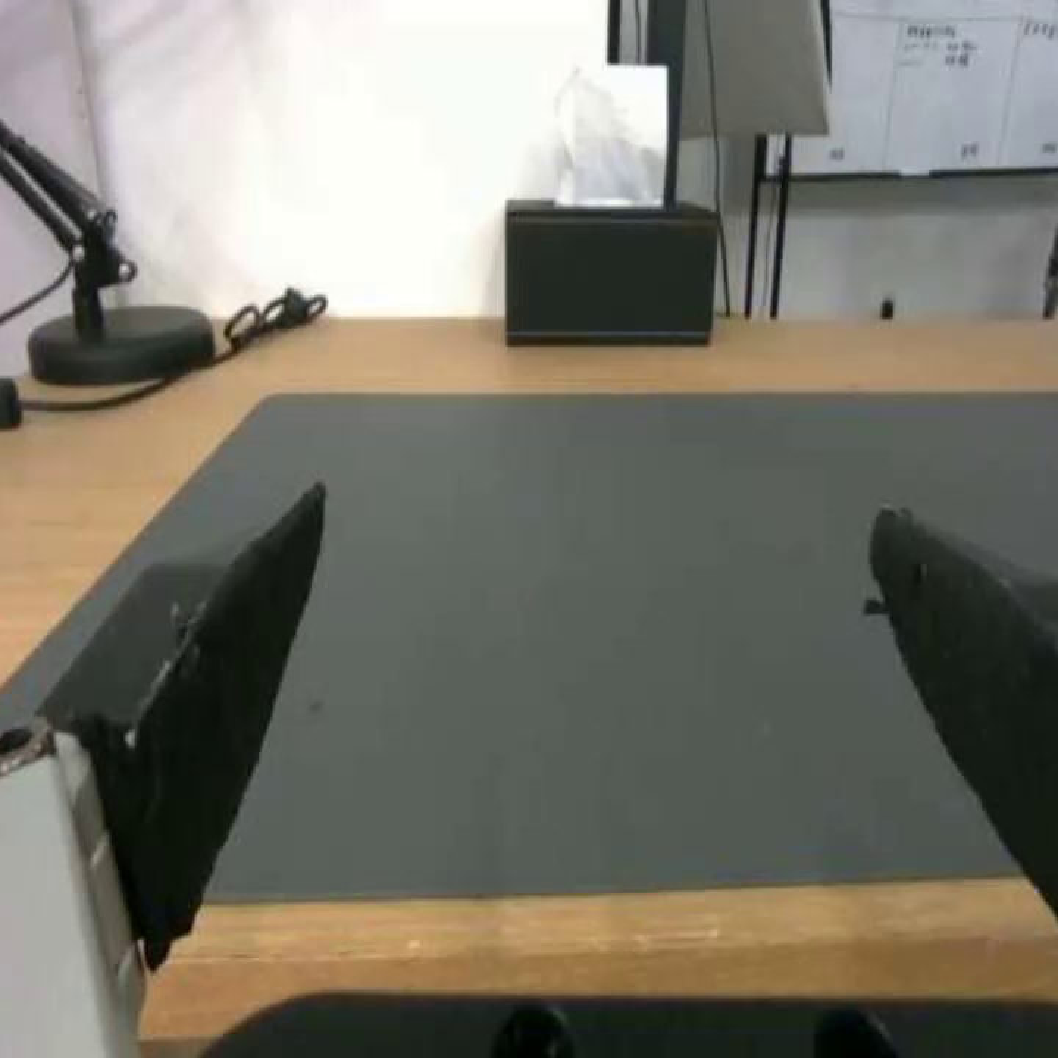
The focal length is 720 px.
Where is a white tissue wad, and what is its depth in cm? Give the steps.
Position in the image: (612, 108)
Endpoints: (560, 136), (666, 136)
Size in pixels = 666 - 560 = 106 px
Actual size ~ 10.2 cm
Distance = focal length * actual size / size in pixels = 720 * 10.2 / 106 = 69.3 cm
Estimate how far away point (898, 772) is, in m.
0.23
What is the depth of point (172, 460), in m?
0.45
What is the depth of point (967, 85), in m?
2.83
